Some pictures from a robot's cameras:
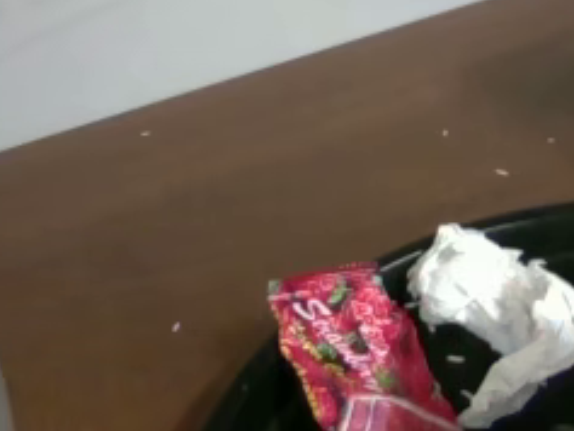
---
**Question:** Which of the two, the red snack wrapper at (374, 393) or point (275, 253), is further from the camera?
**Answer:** point (275, 253)

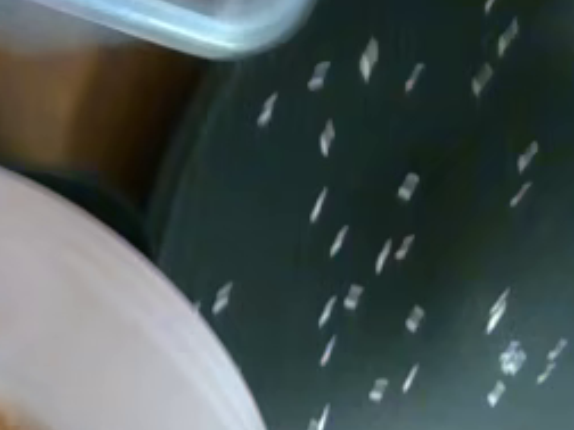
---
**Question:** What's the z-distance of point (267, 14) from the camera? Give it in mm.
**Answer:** around 129 mm

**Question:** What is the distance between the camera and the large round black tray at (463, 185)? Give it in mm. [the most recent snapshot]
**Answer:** around 310 mm

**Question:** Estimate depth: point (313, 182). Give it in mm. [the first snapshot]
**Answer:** around 491 mm

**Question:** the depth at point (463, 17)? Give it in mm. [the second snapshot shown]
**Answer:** around 303 mm

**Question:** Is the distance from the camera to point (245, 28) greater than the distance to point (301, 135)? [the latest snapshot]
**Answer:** no

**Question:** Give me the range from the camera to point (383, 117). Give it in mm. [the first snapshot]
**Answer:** around 549 mm

